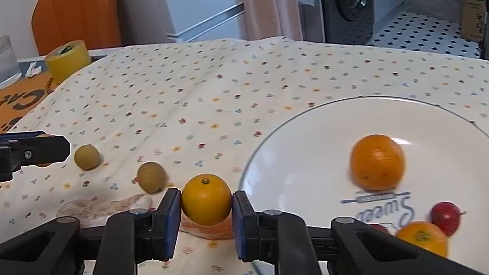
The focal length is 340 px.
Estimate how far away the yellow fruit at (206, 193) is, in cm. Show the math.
True span ≈ 2.2 cm
Endpoints: (206, 174), (206, 226)
Apparent span = 226 - 174 = 52 px
Depth = focal length * true span / apparent span = 340 * 2.2 / 52 = 14.4 cm
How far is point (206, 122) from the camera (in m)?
0.361
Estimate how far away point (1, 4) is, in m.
1.085
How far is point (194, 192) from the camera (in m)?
0.134
